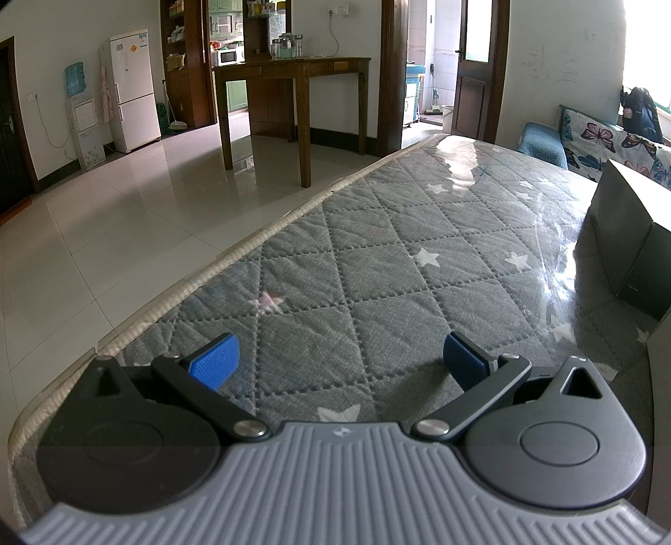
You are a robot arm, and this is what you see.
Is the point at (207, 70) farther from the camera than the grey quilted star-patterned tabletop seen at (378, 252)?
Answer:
yes
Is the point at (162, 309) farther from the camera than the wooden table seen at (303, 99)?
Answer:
no
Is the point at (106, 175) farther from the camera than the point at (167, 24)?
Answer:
no
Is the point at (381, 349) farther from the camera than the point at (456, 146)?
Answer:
no
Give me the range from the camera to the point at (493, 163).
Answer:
0.395 meters
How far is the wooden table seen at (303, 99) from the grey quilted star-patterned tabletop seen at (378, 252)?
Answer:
1.533 meters
